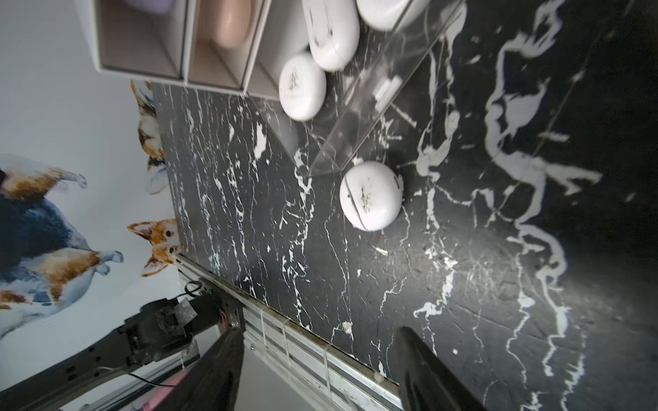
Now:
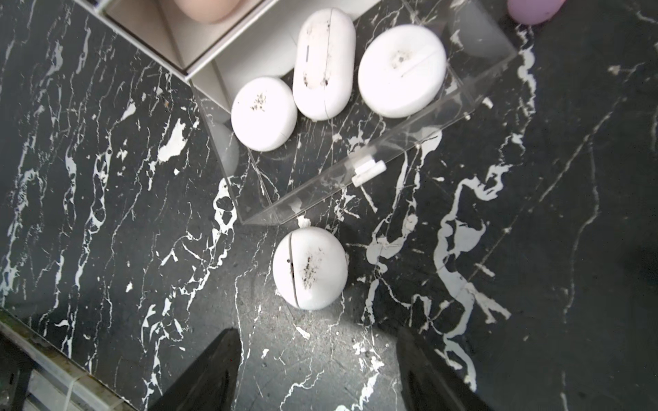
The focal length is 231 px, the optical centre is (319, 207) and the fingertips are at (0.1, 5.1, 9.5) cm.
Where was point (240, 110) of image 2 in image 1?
[283, 95]
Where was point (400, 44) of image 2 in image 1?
out of view
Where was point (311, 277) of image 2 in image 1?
[368, 203]
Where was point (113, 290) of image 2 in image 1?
[262, 253]
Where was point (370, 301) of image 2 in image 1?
[431, 209]
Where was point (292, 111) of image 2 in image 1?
[318, 73]
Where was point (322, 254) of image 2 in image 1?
[371, 181]
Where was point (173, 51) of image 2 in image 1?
[231, 78]
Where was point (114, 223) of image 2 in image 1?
[248, 211]
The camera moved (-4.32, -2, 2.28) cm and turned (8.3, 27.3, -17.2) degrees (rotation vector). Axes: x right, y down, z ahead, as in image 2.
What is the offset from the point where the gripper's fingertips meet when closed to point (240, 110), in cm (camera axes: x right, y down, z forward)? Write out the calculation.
Match in image 1: (283, 95)
Lens distortion: small, but non-square pixels can throw off triangulation
Depth by eye ≈ 16.3 cm
Right of the camera ≈ -5.5 cm
Down from the camera ≈ -6.4 cm
From the fingertips = (right, down, depth) − fingertips = (-5.5, -6.4, 16.3) − (0.1, 5.1, 9.5) = (-5.6, -11.5, 6.8) cm
Between the fingers? no
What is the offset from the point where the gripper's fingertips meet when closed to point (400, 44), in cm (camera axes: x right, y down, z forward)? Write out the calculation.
Match in image 1: out of view, so can't triangulate
Depth by eye ≈ 13.4 cm
Right of the camera ≈ 4.8 cm
Down from the camera ≈ -8.9 cm
From the fingertips = (right, down, depth) − fingertips = (4.8, -8.9, 13.4) − (0.1, 5.1, 9.5) = (4.7, -14.0, 3.9) cm
Between the fingers? no
